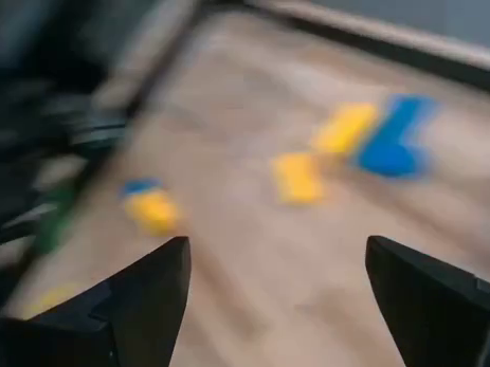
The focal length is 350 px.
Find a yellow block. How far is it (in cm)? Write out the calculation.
Location: (343, 135)
Edge pixels: (326, 153), (371, 104)
Span in the image = √((371 - 326)² + (153 - 104)²) = 67 px
Physical span ≈ 6.9 cm
Depth = focal length × physical span / span in the image = 350 × 6.9 / 67 = 36.0 cm
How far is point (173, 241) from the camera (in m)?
0.103
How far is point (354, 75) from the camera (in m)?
0.419
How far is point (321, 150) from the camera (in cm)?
40.9
